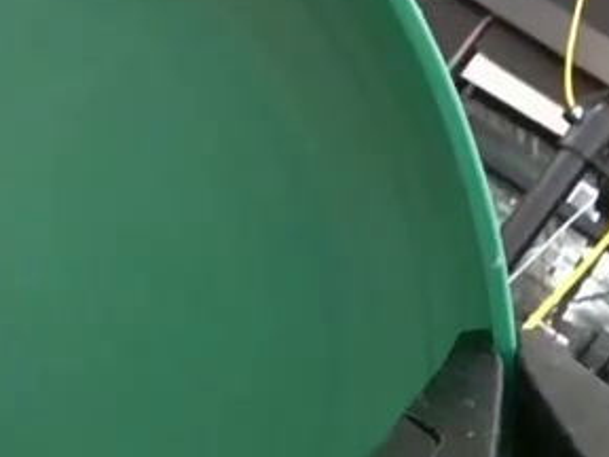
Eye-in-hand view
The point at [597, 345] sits 318.5 cm from the camera.
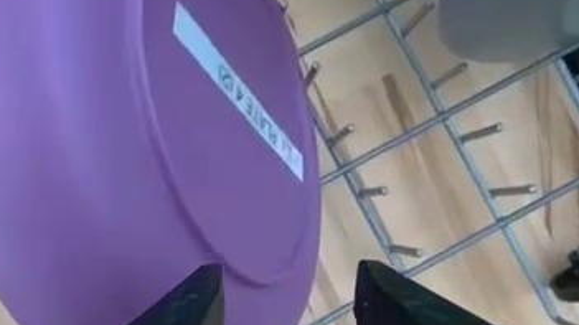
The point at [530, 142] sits 34.4 cm from the camera.
